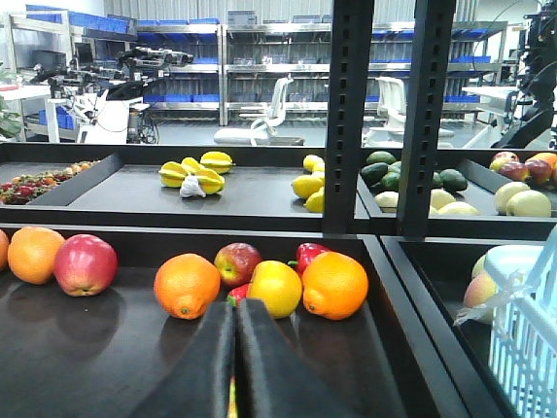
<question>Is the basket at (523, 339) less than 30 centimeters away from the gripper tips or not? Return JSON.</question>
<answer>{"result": false}</answer>
